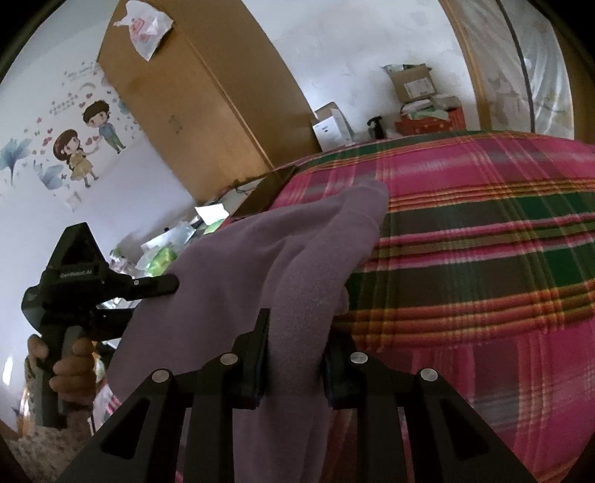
Of the spot at x=374, y=112 and the spot at x=369, y=387, the shallower in depth is the spot at x=369, y=387.
From the camera's viewpoint, the farther of the spot at x=378, y=116 and the spot at x=356, y=416 is the spot at x=378, y=116.
From the lens, the spot at x=286, y=125 is about 40.3 in away.
The spot at x=236, y=388 has a depth from the camera of 2.6 in.
The z-distance from the camera to the spot at x=428, y=177 is 9.2 in.
A straight line from the spot at x=369, y=387 to the spot at x=428, y=177 would be 10.2 in long.
